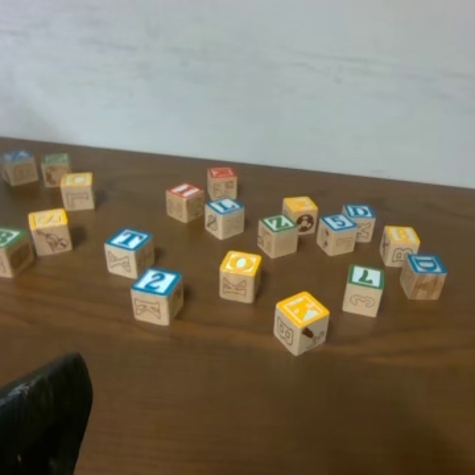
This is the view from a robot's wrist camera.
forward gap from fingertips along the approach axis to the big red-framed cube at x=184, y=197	351mm
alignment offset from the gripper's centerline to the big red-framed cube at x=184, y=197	Left: 126mm / down: 78mm
